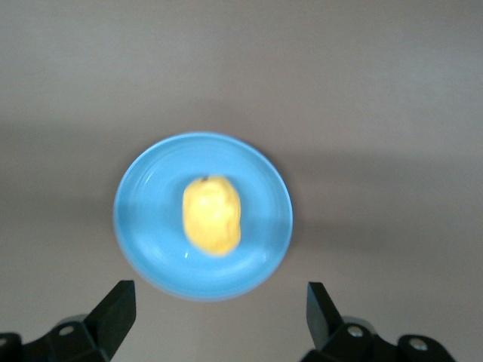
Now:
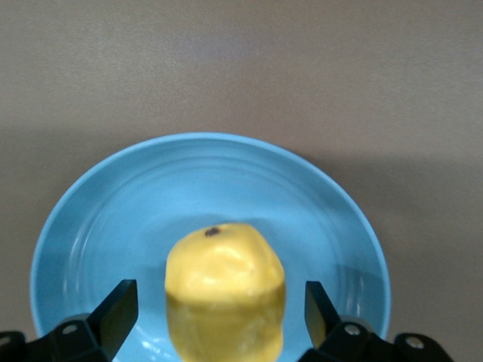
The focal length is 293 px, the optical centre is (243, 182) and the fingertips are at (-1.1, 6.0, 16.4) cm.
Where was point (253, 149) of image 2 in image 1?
[226, 142]
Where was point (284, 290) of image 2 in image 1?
[239, 207]
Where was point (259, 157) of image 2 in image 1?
[229, 145]
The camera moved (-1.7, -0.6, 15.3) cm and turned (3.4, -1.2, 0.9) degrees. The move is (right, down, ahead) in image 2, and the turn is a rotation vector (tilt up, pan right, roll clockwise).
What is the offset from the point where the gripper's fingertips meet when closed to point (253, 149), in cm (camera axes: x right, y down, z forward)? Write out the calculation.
Same point in image 1: (226, 142)
Lens distortion: small
Corrected for the turn = (226, 142) rotated by (-3.4, 1.2, -0.9) degrees = (232, 160)
Disparity in x = 232 - 253 = -21 px
Pixels from centre = 232 - 243 = -11 px
Depth = (focal length × move right - pixels from centre × move ahead) / disparity = (293 × (-1.7) - (-11) × 15.3) / (-21) = (-498.1 - (-168.3)) / (-21) = -329.8 / (-21) = 15.7 cm
Right of the camera = (x - centre x) × depth / focal length = (253 - 243) × 15.7 / 293 = 0.5 cm
Down from the camera = (y - centre y) × depth / focal length = (149 - 182) × 15.7 / 293 = -1.8 cm
Offset = (right, down, depth) - fingertips = (0.5, -1.8, 15.7) - (-1.1, 6.0, 16.4) = (1.6, -7.8, -0.7) cm
Is that point where the fingertips would close? no
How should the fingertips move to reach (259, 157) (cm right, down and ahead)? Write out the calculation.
Same point in image 1: (229, 145)
Lens distortion: small
Corrected for the turn = (229, 145) rotated by (-3.4, 1.2, -0.9) degrees = (235, 163)
Disparity in x = 235 - 259 = -24 px
Pixels from centre = 235 - 243 = -8 px
Depth = (focal length × move right - pixels from centre × move ahead) / disparity = (293 × (-1.7) - (-8) × 15.3) / (-24) = (-498.1 - (-122.4)) / (-24) = -375.7 / (-24) = 15.7 cm
Right of the camera = (x - centre x) × depth / focal length = (259 - 243) × 15.7 / 293 = 0.9 cm
Down from the camera = (y - centre y) × depth / focal length = (157 - 182) × 15.7 / 293 = -1.3 cm
Offset = (right, down, depth) - fingertips = (0.9, -1.3, 15.7) - (-1.1, 6.0, 16.4) = (2.0, -7.3, -0.7) cm
Is that point where the fingertips would close? no
